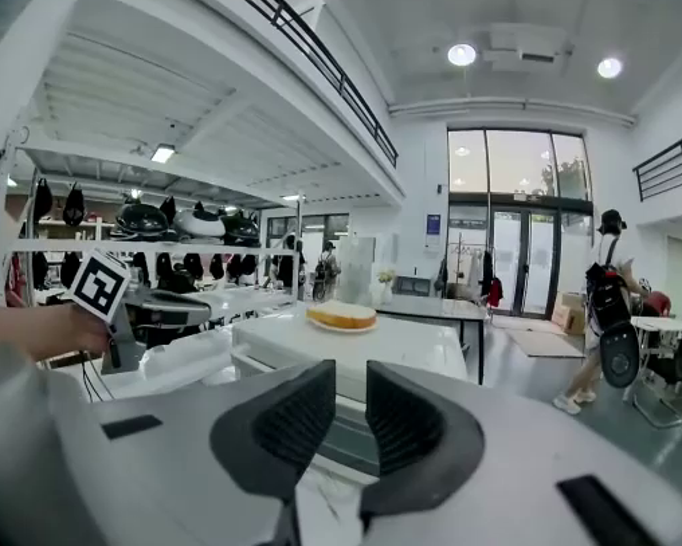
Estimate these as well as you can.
The depth of the spot at (347, 220) minus the depth of the spot at (473, 217) comes out to 1.4m.
A straight line from the spot at (283, 252) to the spot at (347, 220) would be 3.7m long.
The distance separating the spot at (540, 299) and the spot at (524, 189) is roughly 2.4m.
From the spot at (516, 185) to the spot at (334, 154) it is 4.0m.
By my estimate, the spot at (516, 185) is 3.2m from the camera.
Depth-wise, of the spot at (334, 154) and the spot at (283, 252), the nearer is the spot at (283, 252).
